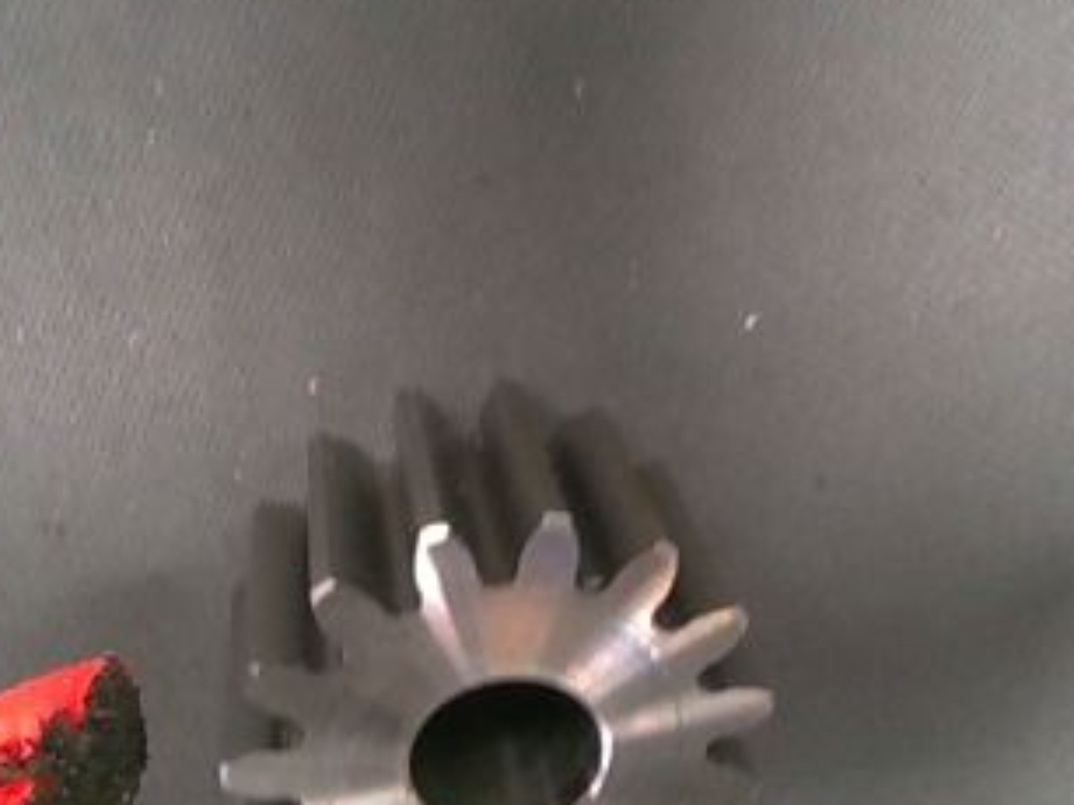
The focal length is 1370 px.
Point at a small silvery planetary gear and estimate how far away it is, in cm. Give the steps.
Location: (484, 649)
Endpoints: (233, 791), (684, 574)
Apparent size = √((684 − 233)² + (791 − 574)²) = 500 px
Actual size ≈ 3.6 cm
Depth = focal length × actual size ÷ apparent size = 1370 × 3.6 ÷ 500 = 9.9 cm
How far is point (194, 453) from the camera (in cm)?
11.3
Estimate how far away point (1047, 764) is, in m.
0.148
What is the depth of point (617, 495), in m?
0.110
